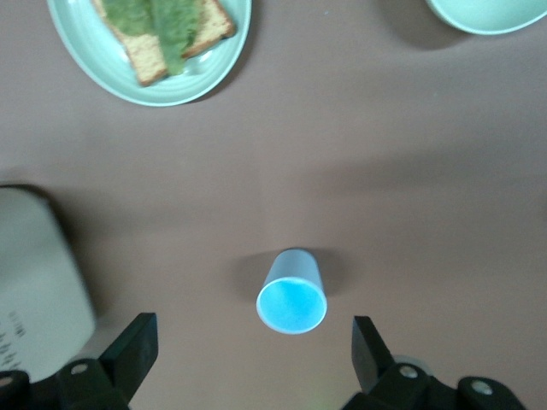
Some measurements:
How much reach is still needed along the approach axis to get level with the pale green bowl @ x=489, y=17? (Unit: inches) 6.2 in forward.
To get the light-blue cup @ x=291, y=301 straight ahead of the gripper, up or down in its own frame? The gripper should go down.
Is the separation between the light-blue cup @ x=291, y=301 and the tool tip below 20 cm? no
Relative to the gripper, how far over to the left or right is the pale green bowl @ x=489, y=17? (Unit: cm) That's 20.5 cm right.
